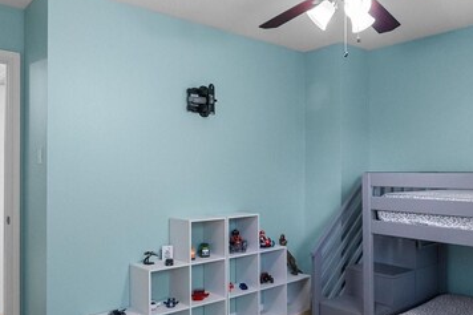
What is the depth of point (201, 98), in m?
3.415
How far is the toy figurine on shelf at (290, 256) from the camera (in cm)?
400.8
